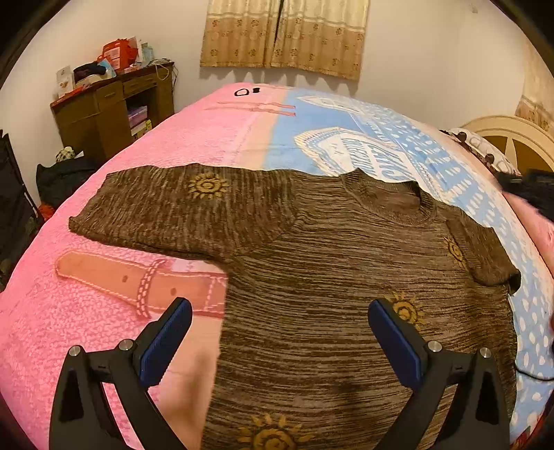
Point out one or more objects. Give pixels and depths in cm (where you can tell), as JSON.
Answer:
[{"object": "cream headboard", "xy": [512, 138]}, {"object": "wooden desk", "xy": [111, 104]}, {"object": "brown knit sweater", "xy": [322, 277], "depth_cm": 19.0}]

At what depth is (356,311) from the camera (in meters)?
0.171

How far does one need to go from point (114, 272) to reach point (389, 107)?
7.884 feet

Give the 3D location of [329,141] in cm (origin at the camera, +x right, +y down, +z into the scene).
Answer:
(11.1, -21.1, 42.5)

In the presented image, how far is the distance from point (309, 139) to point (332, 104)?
528 millimetres

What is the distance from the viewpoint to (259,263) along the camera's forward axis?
193 millimetres

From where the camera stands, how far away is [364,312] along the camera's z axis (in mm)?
170

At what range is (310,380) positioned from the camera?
12.9 cm

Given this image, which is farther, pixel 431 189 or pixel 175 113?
pixel 175 113

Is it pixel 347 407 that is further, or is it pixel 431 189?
pixel 431 189

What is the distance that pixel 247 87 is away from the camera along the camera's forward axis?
2.894 feet

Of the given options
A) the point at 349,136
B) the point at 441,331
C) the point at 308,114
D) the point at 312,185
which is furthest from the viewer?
the point at 308,114

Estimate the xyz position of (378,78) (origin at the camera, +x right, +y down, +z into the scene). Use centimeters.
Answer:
(96.8, -153.7, 145.2)

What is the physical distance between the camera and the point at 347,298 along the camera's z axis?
0.585ft

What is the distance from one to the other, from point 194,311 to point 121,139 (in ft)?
5.369

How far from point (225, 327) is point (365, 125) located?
0.714m

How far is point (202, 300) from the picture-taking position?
166 mm

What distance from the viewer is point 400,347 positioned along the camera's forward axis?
2.68 inches
